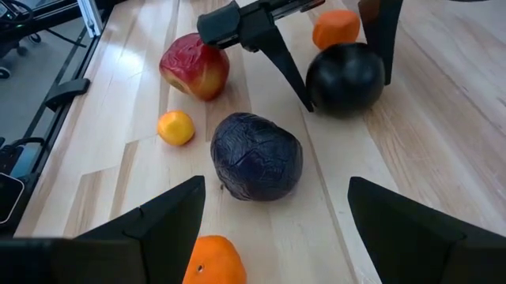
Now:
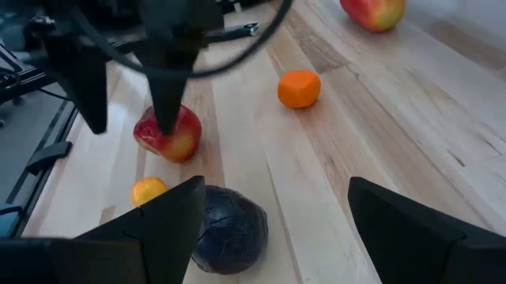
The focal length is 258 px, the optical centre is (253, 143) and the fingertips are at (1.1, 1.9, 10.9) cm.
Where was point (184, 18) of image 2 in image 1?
out of view
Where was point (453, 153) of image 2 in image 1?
[503, 101]
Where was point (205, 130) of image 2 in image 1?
[232, 71]
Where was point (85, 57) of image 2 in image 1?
out of view
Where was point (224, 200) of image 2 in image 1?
[264, 124]
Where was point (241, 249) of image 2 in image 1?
[280, 174]
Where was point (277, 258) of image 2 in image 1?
[310, 192]
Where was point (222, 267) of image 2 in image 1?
[260, 191]
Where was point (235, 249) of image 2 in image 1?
[275, 173]
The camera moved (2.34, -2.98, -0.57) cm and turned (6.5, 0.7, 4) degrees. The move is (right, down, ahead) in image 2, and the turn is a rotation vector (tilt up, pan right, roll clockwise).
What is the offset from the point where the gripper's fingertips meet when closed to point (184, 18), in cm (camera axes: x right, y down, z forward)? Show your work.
Same point in image 1: out of view, so can't triangulate
Depth by eye ~ 14.5 cm
Right of the camera = (x - centre x) * depth / focal length = (184 - 253) * 14.5 / 258 = -3.9 cm
Down from the camera = (y - centre y) * depth / focal length = (18 - 143) * 14.5 / 258 = -7.0 cm
Offset = (right, down, depth) - fingertips = (-3.9, -7.0, 14.5) - (1.1, 1.9, 10.9) = (-5.0, -8.9, 3.6) cm
Between the fingers? no
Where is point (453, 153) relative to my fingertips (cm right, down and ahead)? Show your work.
Same point in image 1: (503, 101)
Lens distortion: small
Without the rotation = (503, 101) rotated by (-6.5, -0.7, -4) degrees = (491, 114)
Parallax in y = 114 - 153 = -39 px
Pixels from centre = 114 - 143 = -29 px
Depth = (focal length * move down - pixels from centre * move ahead) / parallax = (258 * (-2.98) - (-29) * (-0.57)) / (-39) = (-768.84 - 16.53) / (-39) = -785.37 / (-39) = 20.1 cm
Right of the camera ~ 15.7 cm
Down from the camera ~ 0.7 cm
Offset = (right, down, depth) - fingertips = (15.7, 0.7, 20.1) - (1.1, 1.9, 10.9) = (14.6, -1.2, 9.2) cm
Between the fingers? no
